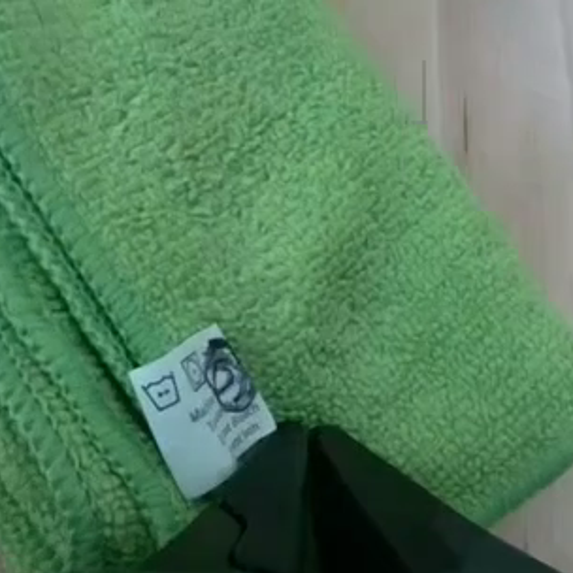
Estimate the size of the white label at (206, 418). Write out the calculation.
Real span ≈ 1.8 cm
Endpoints: (168, 353), (236, 469)
Span in pixels = sqrt((236 - 168)^2 + (469 - 353)^2) = 134 px
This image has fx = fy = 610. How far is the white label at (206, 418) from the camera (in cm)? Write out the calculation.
Depth = focal length * real span / span in pixels = 610 * 1.8 / 134 = 8.2 cm
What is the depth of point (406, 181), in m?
0.10
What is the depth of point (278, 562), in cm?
6.0
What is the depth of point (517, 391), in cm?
9.5
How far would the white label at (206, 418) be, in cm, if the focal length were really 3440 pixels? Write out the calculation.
Depth = focal length * real span / span in pixels = 3440 * 1.8 / 134 = 46.2 cm
